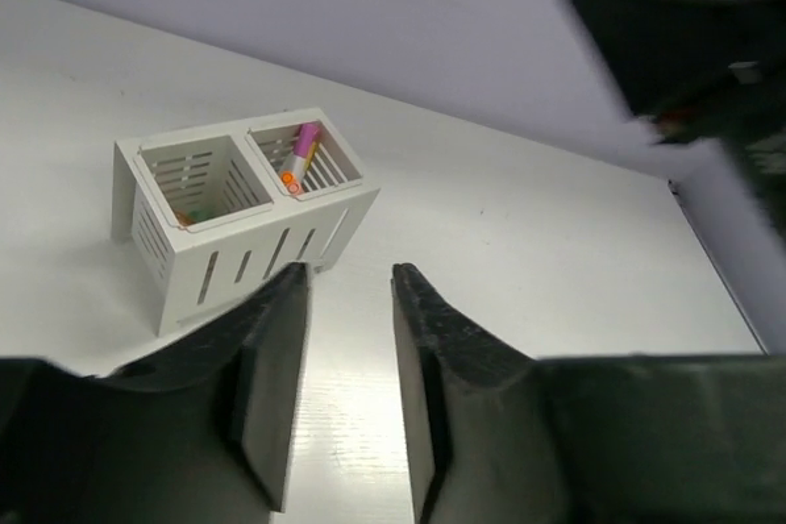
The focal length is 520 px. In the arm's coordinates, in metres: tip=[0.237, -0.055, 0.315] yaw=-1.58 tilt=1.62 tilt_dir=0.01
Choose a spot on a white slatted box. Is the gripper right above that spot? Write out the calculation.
White slatted box: at (220, 169)
Going straight down, the gripper lands at: (201, 506)
Error right in the image ≈ -0.046 m (as if seen from straight overhead; perspective puts the point's pixel right of the landing spot)
Error up in the image ≈ 0.244 m
Image right, in the arm's axes = (cos(yaw), sin(yaw)) = (cos(-1.58), sin(-1.58)) = (-0.009, -1.000)
Image up, in the arm's axes = (-sin(yaw), cos(yaw)) = (1.000, -0.009)
Move = error right × image right + error up × image up = -0.046 × (-0.009, -1.000) + 0.244 × (1.000, -0.009) = (0.244, 0.044) m
Goal = tip + move = (0.237, -0.055) + (0.244, 0.044) = (0.481, -0.011) m
Length of the move = √(0.244² + 0.044²) = 0.248 m
Lined up (within 0.02 m)? 0.248 ≥ 0.02, so no
